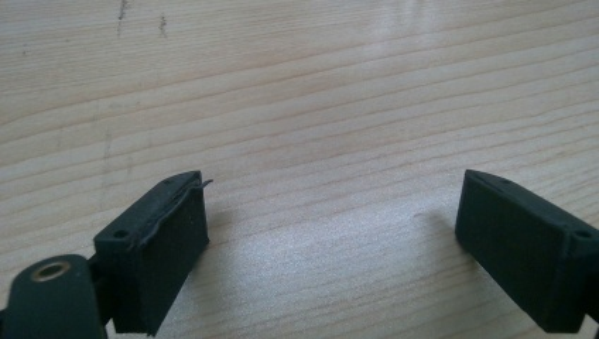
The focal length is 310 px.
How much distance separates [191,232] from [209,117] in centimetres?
6.0

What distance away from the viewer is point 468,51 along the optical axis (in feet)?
0.462

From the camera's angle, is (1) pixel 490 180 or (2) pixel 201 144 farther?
(2) pixel 201 144

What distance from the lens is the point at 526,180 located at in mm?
112

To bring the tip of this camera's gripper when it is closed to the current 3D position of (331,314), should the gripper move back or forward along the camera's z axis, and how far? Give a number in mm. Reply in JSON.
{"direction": "back", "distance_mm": 20}

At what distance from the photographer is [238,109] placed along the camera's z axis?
12.7 cm

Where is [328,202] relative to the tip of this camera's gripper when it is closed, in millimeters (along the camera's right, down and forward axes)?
(0, 5, -4)

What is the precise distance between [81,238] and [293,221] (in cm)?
7.3

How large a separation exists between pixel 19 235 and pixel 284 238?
0.091m

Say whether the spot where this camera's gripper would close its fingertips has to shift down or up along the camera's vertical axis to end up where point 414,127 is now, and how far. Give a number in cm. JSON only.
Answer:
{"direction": "up", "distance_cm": 2.3}

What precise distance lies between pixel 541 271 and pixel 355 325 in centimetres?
5.0

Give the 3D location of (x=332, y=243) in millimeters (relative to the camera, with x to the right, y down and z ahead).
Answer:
(12, 25, 102)

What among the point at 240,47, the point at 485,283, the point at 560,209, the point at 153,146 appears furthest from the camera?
the point at 240,47

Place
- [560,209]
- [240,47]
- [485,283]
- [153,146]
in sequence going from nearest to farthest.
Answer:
[560,209] → [485,283] → [153,146] → [240,47]

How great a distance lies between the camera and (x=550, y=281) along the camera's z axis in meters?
0.062

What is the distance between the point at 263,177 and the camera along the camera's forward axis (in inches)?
4.47

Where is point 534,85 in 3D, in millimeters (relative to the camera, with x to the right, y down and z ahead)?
(103, -36, 131)

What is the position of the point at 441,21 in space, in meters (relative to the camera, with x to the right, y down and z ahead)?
(0.071, -0.073, 0.150)

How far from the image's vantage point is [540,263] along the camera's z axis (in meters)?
0.064

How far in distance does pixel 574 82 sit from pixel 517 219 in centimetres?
10.6

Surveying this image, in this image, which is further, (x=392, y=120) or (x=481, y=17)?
(x=481, y=17)

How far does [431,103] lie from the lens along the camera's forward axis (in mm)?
128

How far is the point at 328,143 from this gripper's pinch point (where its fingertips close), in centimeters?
1.8

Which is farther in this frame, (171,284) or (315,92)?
(315,92)

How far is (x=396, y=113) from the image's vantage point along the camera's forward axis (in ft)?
0.413

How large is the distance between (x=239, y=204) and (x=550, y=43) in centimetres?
16.0

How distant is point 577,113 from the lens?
124mm
